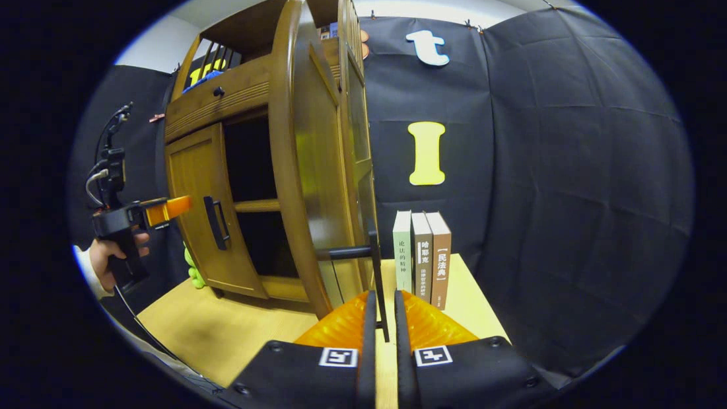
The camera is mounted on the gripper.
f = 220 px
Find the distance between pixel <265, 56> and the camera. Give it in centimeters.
30.9 cm
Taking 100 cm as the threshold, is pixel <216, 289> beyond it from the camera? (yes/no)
no
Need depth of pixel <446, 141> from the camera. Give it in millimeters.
841 mm
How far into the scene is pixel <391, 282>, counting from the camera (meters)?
0.645 m
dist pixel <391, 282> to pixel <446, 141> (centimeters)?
69.4 cm
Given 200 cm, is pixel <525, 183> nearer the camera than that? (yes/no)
yes
